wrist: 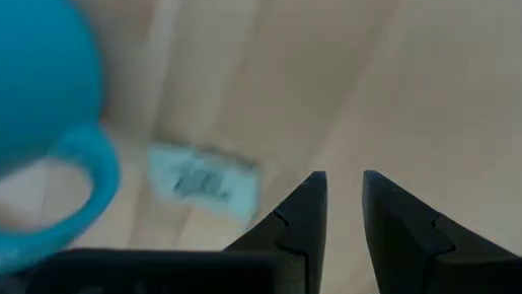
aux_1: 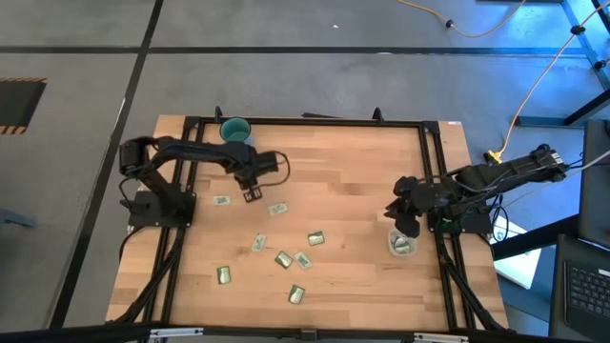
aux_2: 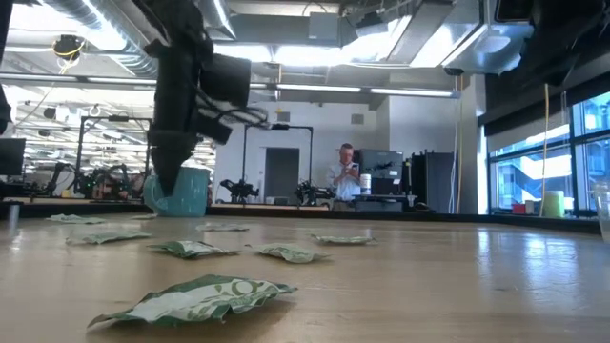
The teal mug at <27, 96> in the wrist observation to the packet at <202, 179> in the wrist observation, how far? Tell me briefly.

8 cm

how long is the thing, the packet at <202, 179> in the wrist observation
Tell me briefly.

Probably 6 cm.

